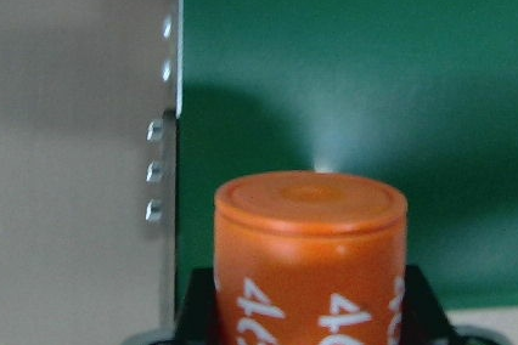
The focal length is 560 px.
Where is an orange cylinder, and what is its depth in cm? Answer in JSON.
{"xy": [309, 244], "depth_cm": 12.1}
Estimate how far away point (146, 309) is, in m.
0.271
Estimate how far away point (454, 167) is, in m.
0.208
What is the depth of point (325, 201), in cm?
13.6
